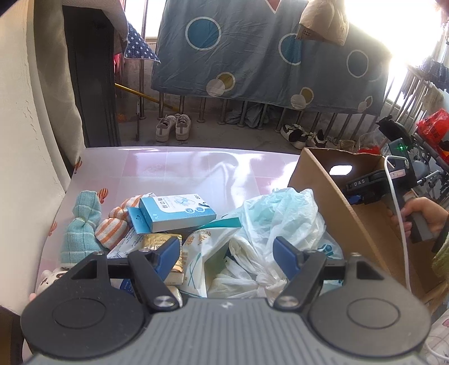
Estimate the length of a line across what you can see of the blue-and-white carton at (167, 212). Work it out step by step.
Real size ~ 12.9 cm
Edges: (130, 217), (211, 208)
Apparent size = sqrt((211 - 130)**2 + (217 - 208)**2) = 81 px
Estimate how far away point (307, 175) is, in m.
0.363
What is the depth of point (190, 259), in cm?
24.6
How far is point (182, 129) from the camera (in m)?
1.226
